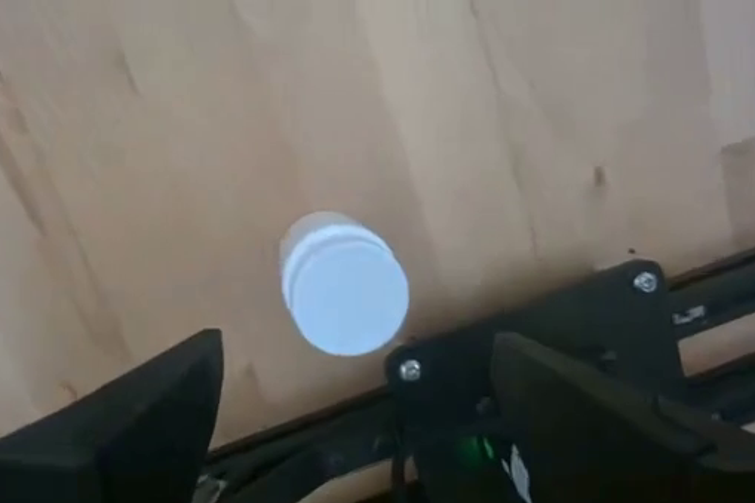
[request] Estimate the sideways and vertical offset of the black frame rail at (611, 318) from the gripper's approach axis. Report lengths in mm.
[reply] right 115mm, down 35mm
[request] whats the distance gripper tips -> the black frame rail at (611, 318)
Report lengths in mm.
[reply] 148mm
